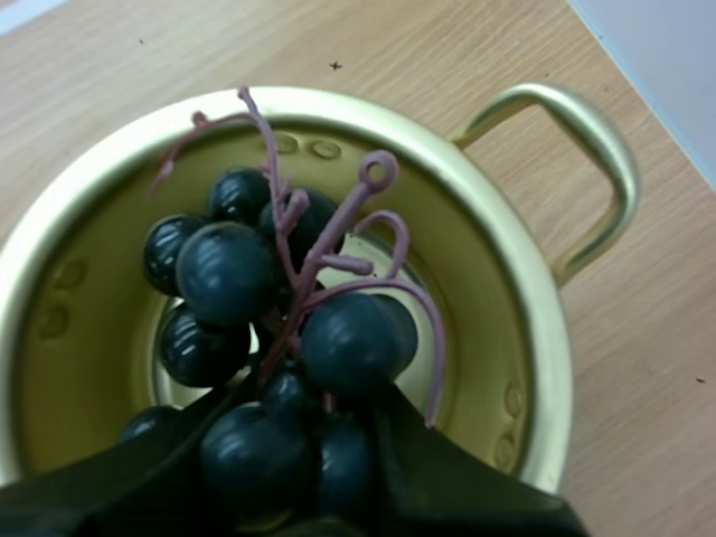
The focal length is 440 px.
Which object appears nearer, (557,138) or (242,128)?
(242,128)

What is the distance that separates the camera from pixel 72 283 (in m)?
0.135

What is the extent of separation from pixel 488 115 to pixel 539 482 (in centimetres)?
9.9

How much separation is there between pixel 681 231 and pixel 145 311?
233 millimetres

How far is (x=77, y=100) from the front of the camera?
7.96 inches

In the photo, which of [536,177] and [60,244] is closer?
[60,244]

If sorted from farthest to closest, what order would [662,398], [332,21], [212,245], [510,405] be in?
[332,21] → [662,398] → [510,405] → [212,245]

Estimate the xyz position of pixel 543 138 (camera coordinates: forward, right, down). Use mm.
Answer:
(201, 85, -63)

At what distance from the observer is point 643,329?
189 millimetres

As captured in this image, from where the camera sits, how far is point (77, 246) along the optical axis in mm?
132

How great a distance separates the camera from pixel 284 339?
3.99 inches

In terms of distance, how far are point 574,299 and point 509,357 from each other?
0.083 m

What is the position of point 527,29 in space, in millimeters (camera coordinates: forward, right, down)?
(208, 81, -118)

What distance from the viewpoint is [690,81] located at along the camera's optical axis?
190 mm

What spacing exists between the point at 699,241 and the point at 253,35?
0.229 meters

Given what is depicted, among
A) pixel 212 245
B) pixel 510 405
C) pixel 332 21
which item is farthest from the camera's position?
pixel 332 21

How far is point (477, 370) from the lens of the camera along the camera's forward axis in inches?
5.83

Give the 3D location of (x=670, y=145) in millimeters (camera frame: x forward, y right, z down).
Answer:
(200, 145, -59)

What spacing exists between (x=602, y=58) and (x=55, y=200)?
0.235 m

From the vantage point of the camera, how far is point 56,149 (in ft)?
0.652

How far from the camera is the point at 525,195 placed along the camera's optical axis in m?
0.197

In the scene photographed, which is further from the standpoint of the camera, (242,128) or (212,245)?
(242,128)

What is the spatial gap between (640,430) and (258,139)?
0.631 feet
